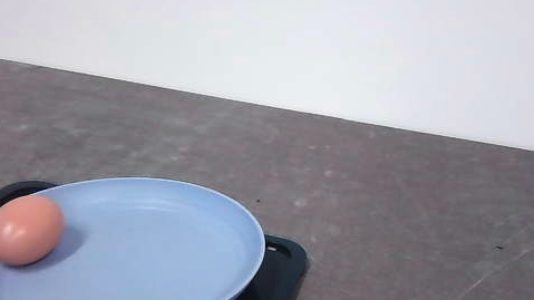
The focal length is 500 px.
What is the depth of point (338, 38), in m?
0.693
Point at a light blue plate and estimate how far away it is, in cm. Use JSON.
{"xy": [154, 254], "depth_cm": 37.4}
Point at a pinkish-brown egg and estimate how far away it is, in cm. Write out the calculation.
Location: (25, 229)
Edge pixels: (2, 207), (48, 253)
Apparent span = √((48 − 2)² + (253 − 207)²) = 65 px
Physical span ≈ 4.2 cm
Depth = focal length × physical span / apparent span = 500 × 4.2 / 65 = 32.3 cm
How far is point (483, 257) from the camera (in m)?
0.442
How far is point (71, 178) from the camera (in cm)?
48.1
